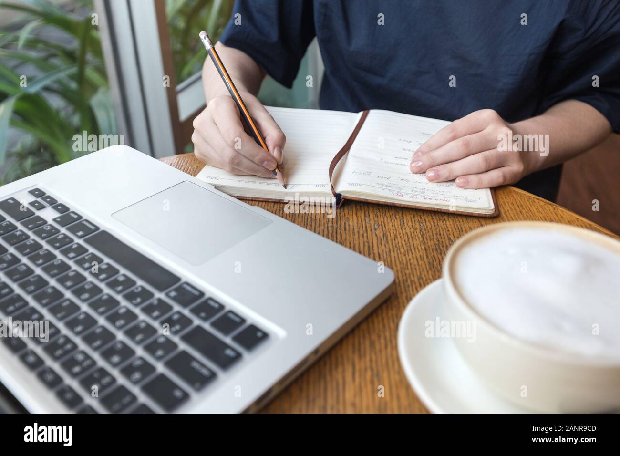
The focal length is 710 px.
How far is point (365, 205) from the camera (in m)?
0.59
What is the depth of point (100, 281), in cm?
46.6
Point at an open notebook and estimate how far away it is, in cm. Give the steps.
Location: (355, 164)
Edge pixels: (206, 166), (491, 191)
Size in pixels = sqrt((491 - 206)**2 + (191 - 166)**2) = 286 px
Actual size ~ 25.1 cm
Depth = focal length * actual size / size in pixels = 710 * 25.1 / 286 = 62.3 cm
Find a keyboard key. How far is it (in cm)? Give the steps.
Location: (132, 260)
Edge pixels: (90, 235), (173, 284)
Size in pixels = sqrt((173 - 90)**2 + (284 - 235)**2) = 96 px
Actual size ~ 6.6 cm
Depth = focal length * actual size / size in pixels = 710 * 6.6 / 96 = 48.8 cm
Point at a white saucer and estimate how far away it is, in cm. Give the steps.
Location: (441, 362)
Edge pixels: (407, 306), (473, 412)
Size in pixels = sqrt((473 - 407)**2 + (412 - 306)**2) = 125 px
Actual size ~ 7.5 cm
Depth = focal length * actual size / size in pixels = 710 * 7.5 / 125 = 42.6 cm
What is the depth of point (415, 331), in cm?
44.2
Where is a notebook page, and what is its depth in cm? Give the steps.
Location: (298, 154)
Edge pixels: (222, 190), (356, 116)
Size in pixels = sqrt((356 - 222)**2 + (190 - 116)**2) = 153 px
Actual size ~ 13.9 cm
Depth = focal length * actual size / size in pixels = 710 * 13.9 / 153 = 64.5 cm
